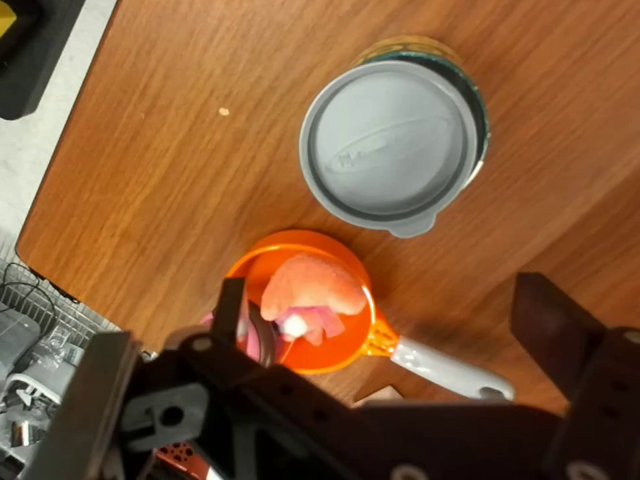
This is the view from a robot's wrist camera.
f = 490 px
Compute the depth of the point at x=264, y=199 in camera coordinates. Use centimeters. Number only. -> 27.7
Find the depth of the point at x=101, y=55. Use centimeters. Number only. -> 25.5
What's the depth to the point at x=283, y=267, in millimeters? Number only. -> 246
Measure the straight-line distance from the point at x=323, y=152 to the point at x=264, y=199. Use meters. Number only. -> 0.086
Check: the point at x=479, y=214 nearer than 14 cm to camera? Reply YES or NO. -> NO
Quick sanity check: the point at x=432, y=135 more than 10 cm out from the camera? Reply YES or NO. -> YES
